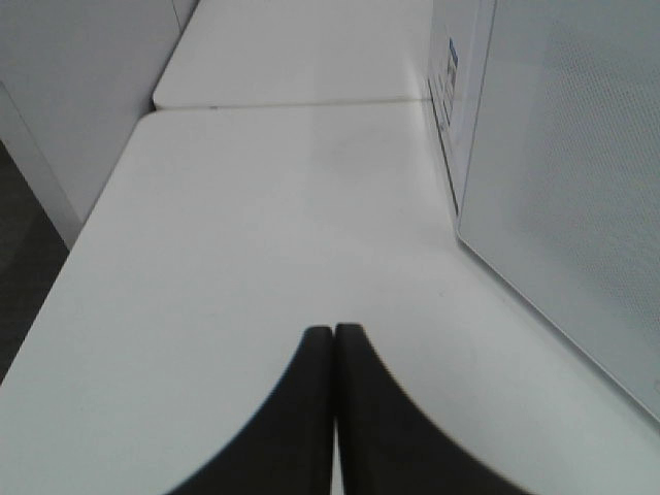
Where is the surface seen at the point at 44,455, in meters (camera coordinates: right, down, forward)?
(-0.186, 0.151, 0.337)

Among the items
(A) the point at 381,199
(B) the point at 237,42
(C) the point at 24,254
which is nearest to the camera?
(A) the point at 381,199

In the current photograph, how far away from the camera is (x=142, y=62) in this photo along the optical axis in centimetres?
63.6

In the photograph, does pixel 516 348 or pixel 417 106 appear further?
pixel 417 106

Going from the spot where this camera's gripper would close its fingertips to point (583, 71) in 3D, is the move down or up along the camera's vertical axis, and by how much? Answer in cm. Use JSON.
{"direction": "up", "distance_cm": 11.2}

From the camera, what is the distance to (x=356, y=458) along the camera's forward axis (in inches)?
2.86

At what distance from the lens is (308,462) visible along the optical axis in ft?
0.223

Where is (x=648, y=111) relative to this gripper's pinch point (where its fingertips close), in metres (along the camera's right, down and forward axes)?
(0.154, -0.086, 0.126)

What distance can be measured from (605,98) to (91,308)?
1.299ft

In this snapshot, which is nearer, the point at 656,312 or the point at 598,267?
the point at 656,312

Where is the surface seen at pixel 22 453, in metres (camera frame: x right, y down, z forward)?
(-0.202, 0.151, 0.338)

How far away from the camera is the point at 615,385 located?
0.347 metres

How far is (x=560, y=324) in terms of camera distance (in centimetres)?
36.7

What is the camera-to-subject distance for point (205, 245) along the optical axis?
465mm

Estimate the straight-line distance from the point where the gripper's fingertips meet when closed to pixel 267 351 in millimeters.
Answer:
272

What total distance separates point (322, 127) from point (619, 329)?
373mm

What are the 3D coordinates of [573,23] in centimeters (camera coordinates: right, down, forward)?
(12.6, -10.4, 26.4)

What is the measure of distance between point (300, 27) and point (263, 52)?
3.55 inches

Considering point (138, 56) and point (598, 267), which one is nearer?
point (598, 267)

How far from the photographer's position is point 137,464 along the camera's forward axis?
328 millimetres

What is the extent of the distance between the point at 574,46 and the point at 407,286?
8.48 inches

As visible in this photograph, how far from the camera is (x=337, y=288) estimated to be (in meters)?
0.420

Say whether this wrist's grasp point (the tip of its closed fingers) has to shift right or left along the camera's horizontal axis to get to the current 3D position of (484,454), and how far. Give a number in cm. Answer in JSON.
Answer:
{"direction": "right", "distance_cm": 9.7}

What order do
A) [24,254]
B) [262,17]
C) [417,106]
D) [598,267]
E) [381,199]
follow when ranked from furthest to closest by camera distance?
[24,254] > [262,17] > [417,106] > [381,199] > [598,267]

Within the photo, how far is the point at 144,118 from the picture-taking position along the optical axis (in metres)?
0.625

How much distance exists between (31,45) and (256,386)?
1.096ft

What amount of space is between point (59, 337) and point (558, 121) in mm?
389
